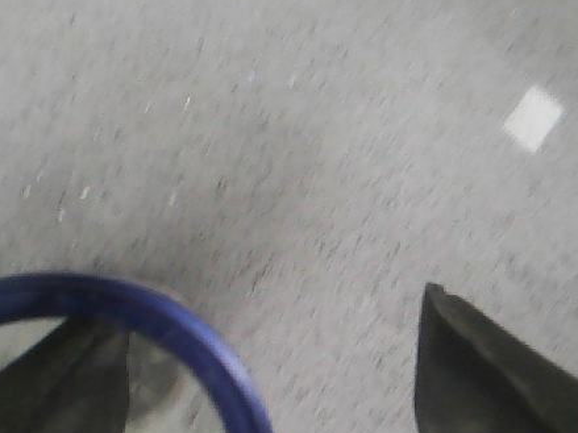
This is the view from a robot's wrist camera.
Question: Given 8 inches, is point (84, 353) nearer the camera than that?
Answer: Yes

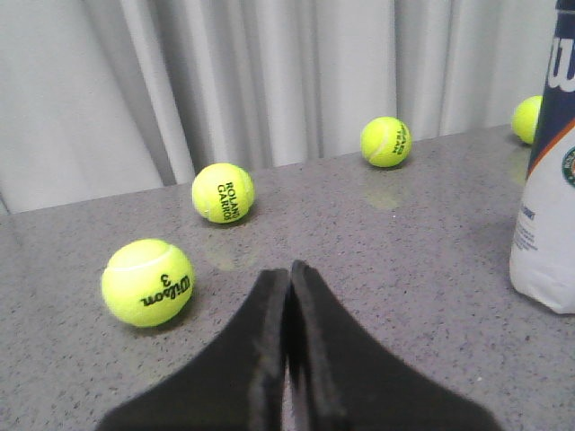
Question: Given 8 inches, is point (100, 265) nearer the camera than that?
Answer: No

